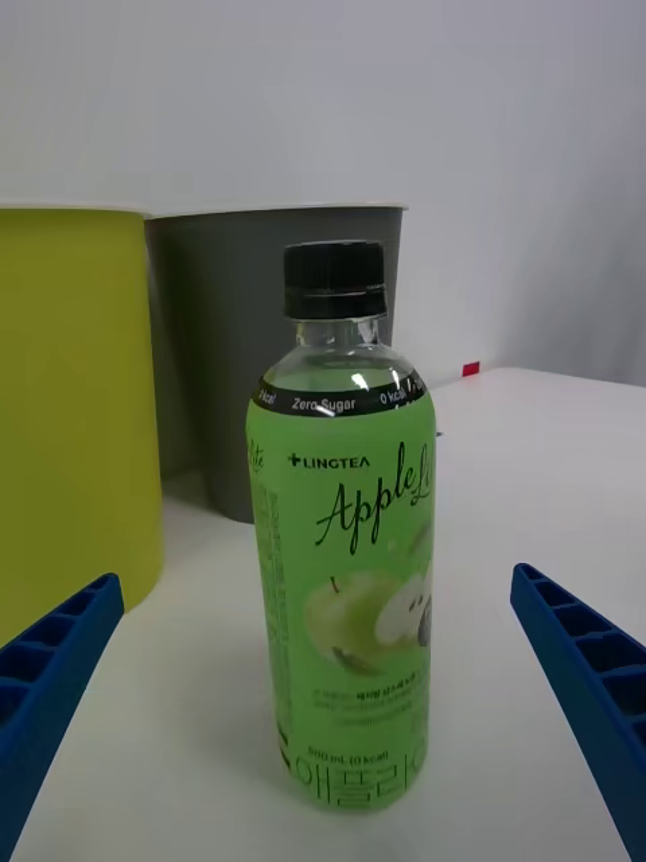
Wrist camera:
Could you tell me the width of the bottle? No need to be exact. 6 cm.
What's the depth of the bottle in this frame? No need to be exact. 16 cm.
